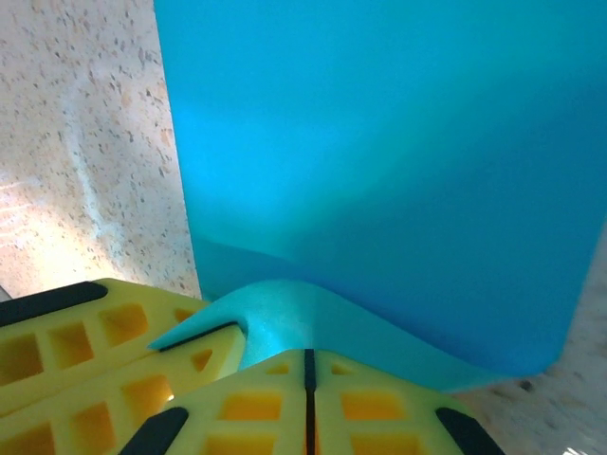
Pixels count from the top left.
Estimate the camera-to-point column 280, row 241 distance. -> The z-distance from the camera to point column 280, row 241 is 0.089 metres.
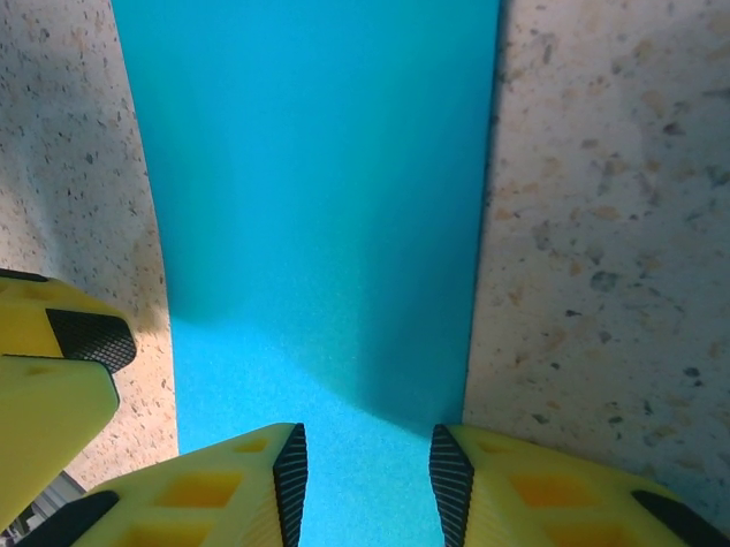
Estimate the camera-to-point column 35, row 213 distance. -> The z-distance from the camera to point column 35, row 213 is 0.177 metres.
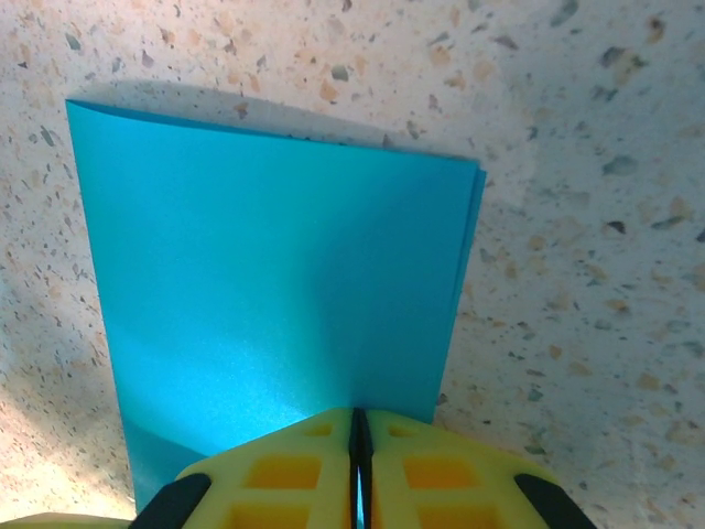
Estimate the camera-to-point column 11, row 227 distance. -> The z-distance from the camera to point column 11, row 227 is 0.128 metres.
